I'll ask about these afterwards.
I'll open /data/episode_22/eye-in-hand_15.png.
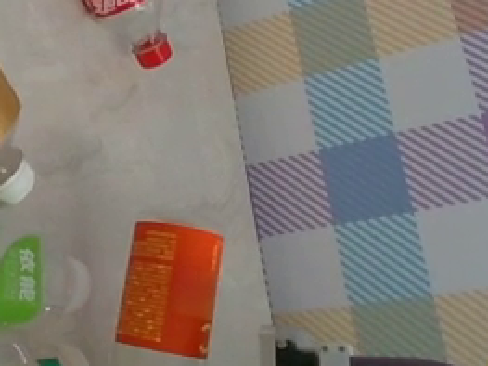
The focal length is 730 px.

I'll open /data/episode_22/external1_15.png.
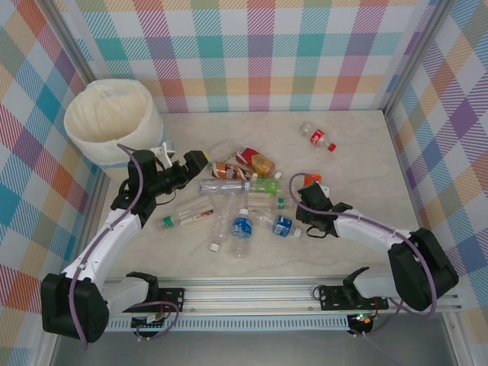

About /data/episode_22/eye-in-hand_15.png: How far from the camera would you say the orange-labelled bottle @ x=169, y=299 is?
430 mm.

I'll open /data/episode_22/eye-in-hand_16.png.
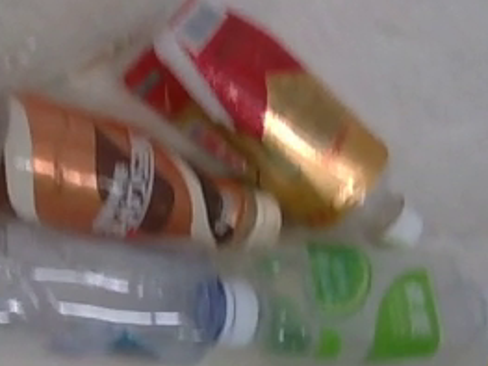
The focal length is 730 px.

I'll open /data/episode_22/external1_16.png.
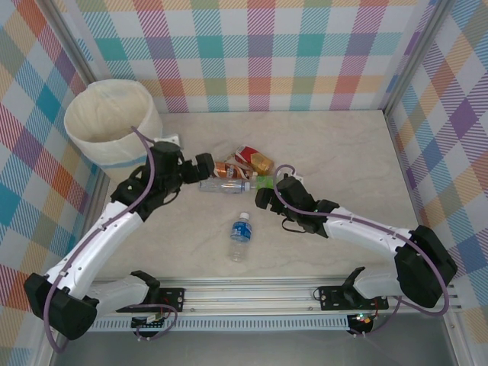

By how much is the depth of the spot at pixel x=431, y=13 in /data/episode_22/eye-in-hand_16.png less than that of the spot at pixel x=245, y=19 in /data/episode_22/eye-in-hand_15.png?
338 mm.

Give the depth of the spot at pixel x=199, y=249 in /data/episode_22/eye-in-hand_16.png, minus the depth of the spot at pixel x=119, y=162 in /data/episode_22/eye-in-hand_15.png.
-213 mm.

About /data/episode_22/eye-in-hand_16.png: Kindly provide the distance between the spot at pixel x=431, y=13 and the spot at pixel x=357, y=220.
231 mm.

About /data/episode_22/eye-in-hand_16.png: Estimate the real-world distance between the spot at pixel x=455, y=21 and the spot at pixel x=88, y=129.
366 mm.

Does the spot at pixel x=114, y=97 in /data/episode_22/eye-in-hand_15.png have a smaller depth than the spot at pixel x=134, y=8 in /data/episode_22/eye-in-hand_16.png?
No.

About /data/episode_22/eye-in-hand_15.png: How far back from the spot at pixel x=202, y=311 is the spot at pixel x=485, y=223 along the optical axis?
369 mm.

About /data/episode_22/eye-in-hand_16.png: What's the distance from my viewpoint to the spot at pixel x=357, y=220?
422 mm.

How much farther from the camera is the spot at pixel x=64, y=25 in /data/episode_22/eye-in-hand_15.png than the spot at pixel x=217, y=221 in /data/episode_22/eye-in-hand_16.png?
169 mm.

